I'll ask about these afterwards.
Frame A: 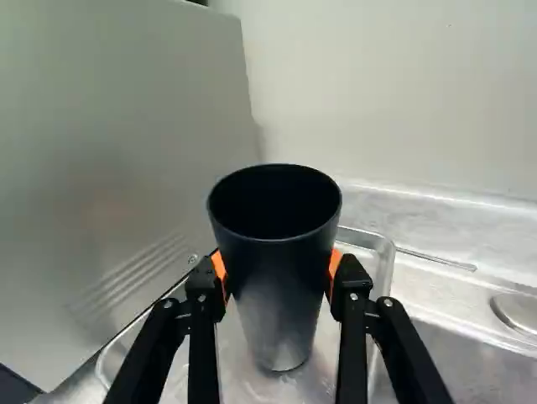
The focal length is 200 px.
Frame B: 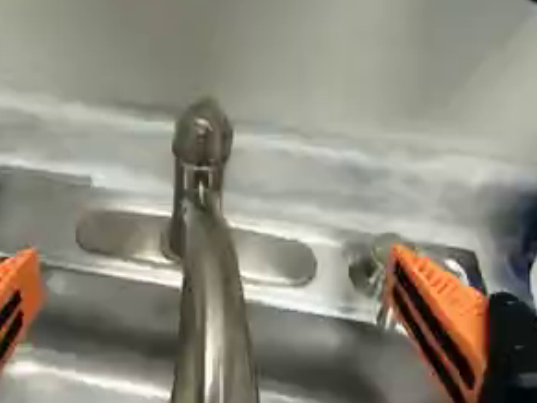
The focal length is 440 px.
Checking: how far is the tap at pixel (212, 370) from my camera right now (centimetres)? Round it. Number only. 23
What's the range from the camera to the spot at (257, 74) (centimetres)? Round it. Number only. 43
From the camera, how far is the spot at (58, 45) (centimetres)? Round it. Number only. 41
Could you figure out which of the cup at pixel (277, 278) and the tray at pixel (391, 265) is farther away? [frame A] tray
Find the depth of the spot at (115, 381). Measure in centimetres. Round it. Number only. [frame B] 57
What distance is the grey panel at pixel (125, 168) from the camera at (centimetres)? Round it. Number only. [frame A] 18
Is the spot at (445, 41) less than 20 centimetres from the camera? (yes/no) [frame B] no
